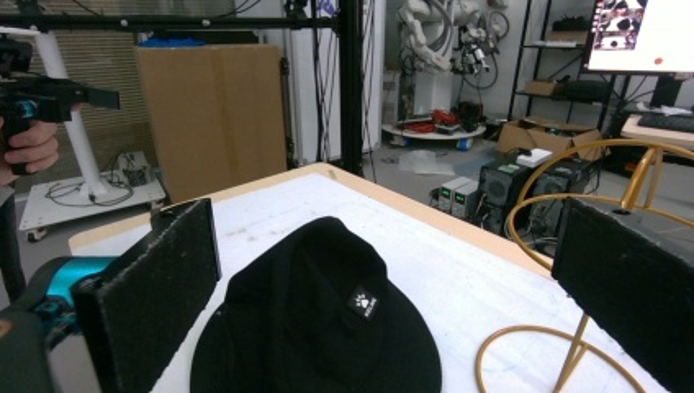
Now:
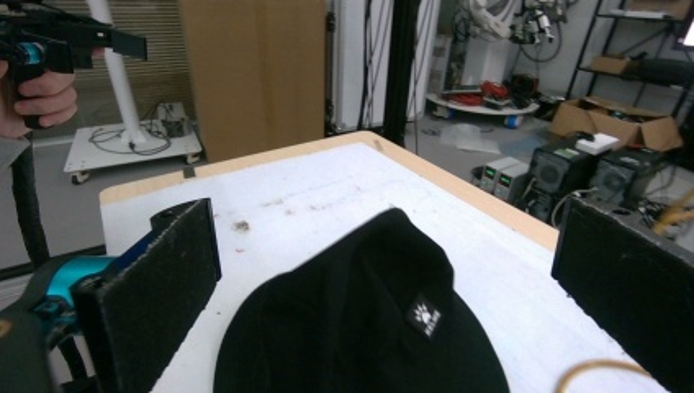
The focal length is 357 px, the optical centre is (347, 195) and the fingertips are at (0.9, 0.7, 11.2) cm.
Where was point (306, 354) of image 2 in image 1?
[263, 329]
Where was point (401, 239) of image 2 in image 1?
[334, 238]
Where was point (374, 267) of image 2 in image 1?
[314, 263]
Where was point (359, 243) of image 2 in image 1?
[297, 241]
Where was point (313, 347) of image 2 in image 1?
[267, 323]
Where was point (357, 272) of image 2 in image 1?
[299, 264]
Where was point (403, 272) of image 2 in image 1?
[342, 268]
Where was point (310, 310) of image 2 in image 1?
[263, 295]
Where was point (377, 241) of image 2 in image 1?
[313, 240]
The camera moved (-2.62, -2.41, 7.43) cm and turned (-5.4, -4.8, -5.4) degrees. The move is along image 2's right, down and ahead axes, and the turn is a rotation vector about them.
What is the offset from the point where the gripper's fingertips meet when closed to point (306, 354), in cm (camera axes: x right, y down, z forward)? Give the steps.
In image 1: (263, 329)
Lens distortion: small
With the camera's turn undone = (263, 329) rotated by (5.4, 4.8, 5.4) degrees = (286, 283)
Shift in y = 283 - 354 = -71 px
Pixels from centre = 283 - 195 = 88 px
Depth = (focal length × move down - pixels from centre × move ahead) / shift = (357 × (-2.41) - 88 × 7.43) / (-71) = (-860.37 - 653.84) / (-71) = -1514.21 / (-71) = 21.3 cm
Right of the camera = (x - centre x) × depth / focal length = (306 - 347) × 21.3 / 357 = -2.4 cm
Down from the camera = (y - centre y) × depth / focal length = (354 - 195) × 21.3 / 357 = 9.5 cm
Offset = (right, down, depth) - fingertips = (-2.4, 9.5, 21.3) - (0.9, 0.7, 11.2) = (-3.3, 8.8, 10.1) cm
Between the fingers? no
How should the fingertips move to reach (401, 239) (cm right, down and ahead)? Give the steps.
In image 1: (334, 238)
Lens distortion: small
With the camera's turn undone = (334, 238) rotated by (5.4, 4.8, 5.4) degrees = (362, 204)
Shift in x = 362 - 401 = -39 px
Pixels from centre = 362 - 347 = 15 px
Depth = (focal length × move right - pixels from centre × move ahead) / shift = (357 × (-2.62) - 15 × 7.43) / (-39) = (-935.34 - 111.45) / (-39) = -1046.79 / (-39) = 26.8 cm
Right of the camera = (x - centre x) × depth / focal length = (401 - 347) × 26.8 / 357 = 4.1 cm
Down from the camera = (y - centre y) × depth / focal length = (239 - 195) × 26.8 / 357 = 3.3 cm
Offset = (right, down, depth) - fingertips = (4.1, 3.3, 26.8) - (0.9, 0.7, 11.2) = (3.2, 2.6, 15.6) cm
Between the fingers? no
